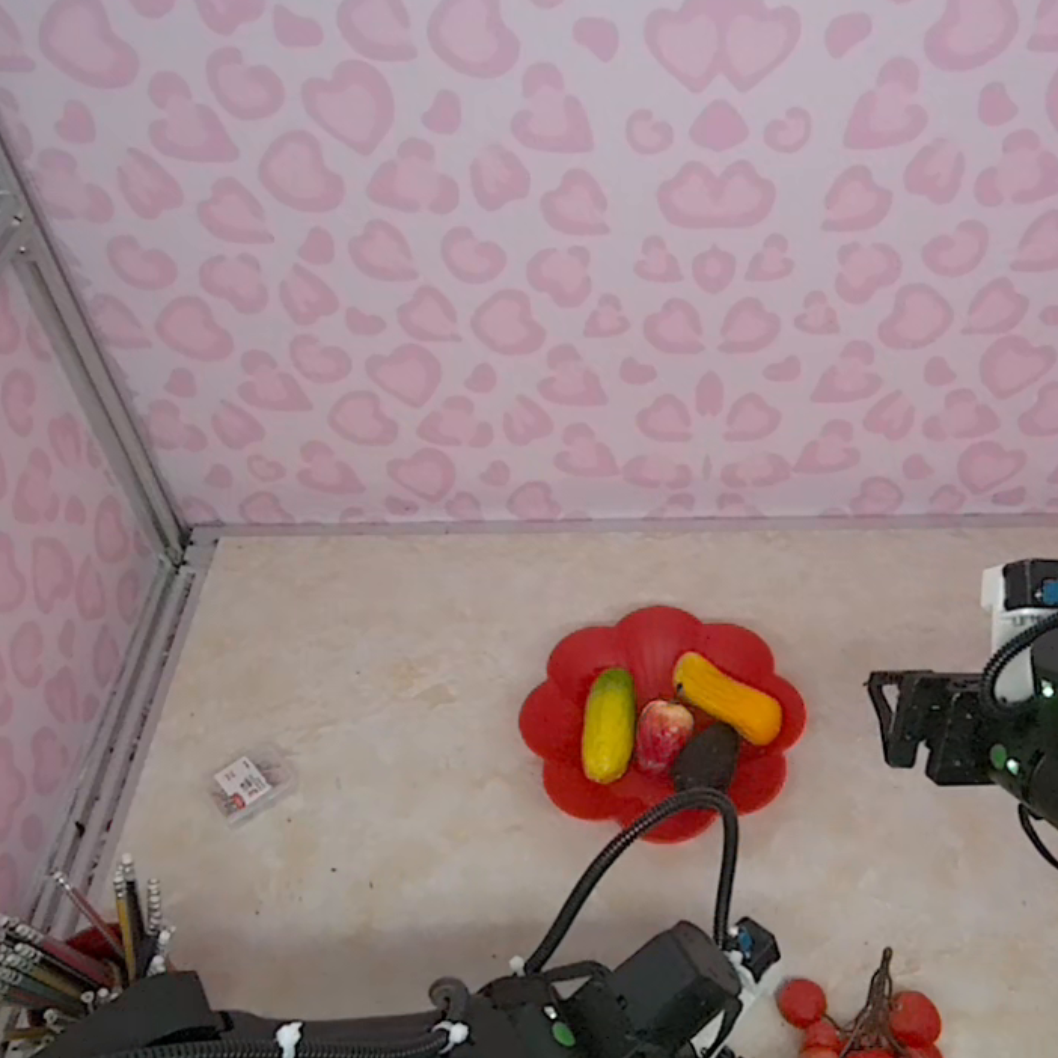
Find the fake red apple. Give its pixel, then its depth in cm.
(660, 727), 101.6 cm
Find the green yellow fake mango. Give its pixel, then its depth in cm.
(606, 716), 101.8 cm
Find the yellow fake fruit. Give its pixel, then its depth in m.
(757, 716), 1.021 m
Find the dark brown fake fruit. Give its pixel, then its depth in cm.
(706, 760), 99.2 cm
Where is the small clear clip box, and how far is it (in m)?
(240, 788), 0.995 m
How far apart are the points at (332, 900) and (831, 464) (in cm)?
66.6
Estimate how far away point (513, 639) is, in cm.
113.8
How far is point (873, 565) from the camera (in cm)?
120.2
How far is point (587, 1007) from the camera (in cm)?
66.9
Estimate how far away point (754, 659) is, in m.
1.070
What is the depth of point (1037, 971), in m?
0.916
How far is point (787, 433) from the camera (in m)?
1.179
